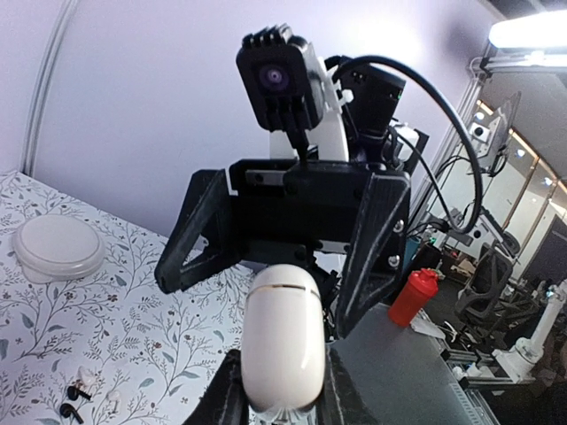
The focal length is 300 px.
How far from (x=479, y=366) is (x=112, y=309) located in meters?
0.964

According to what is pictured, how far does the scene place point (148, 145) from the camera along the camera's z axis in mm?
658

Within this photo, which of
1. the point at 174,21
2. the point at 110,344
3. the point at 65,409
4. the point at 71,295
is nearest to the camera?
the point at 65,409

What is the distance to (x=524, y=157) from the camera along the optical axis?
11.555 ft

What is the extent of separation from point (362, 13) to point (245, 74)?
2.070 ft

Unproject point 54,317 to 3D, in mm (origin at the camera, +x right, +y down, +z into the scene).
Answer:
(-328, 158, 334)

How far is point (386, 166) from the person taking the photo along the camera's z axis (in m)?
0.281

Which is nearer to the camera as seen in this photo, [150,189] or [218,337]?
[218,337]

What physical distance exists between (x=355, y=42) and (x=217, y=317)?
0.655 metres

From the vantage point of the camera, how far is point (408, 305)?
75.1 cm

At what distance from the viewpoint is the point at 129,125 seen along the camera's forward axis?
0.638 metres

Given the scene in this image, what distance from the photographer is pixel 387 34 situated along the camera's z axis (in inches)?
23.91

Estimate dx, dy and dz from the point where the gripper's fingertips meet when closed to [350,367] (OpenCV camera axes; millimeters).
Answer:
(136, 260, 432)

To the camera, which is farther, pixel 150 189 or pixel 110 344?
pixel 150 189

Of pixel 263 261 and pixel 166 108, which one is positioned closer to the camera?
pixel 263 261

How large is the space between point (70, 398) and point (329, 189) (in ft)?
1.206

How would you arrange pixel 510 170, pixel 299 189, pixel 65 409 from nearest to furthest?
1. pixel 299 189
2. pixel 65 409
3. pixel 510 170

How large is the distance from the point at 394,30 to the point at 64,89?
829 millimetres

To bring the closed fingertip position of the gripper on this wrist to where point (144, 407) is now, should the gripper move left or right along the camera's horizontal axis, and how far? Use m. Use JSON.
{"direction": "left", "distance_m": 0.034}

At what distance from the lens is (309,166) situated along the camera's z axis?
0.559 ft

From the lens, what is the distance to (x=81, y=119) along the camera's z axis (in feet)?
2.032

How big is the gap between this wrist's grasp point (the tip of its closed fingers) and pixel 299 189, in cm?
10.1

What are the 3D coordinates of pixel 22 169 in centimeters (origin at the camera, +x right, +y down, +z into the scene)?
(-70.8, -10.7, 61.5)

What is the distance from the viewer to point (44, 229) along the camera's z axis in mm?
443

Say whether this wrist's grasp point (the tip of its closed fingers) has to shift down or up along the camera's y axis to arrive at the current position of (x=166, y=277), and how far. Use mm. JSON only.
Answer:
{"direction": "up", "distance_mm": 19}

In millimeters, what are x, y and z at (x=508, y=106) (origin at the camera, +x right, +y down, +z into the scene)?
(564, -253, 575)

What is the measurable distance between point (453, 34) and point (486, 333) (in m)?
2.666
